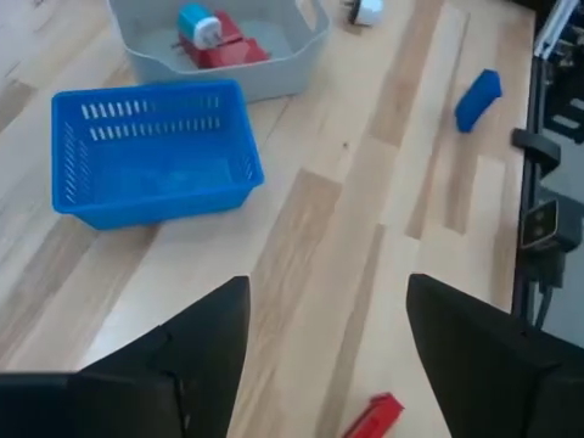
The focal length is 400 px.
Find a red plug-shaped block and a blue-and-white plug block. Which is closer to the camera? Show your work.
Red plug-shaped block: pixel (386, 414), depth ≈ 27.3 cm
Blue-and-white plug block: pixel (483, 93), depth ≈ 41.5 cm
Compare the depths: 27.3 < 41.5
Answer: red plug-shaped block
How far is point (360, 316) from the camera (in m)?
0.338
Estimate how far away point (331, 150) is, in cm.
41.4
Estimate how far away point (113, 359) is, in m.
0.061
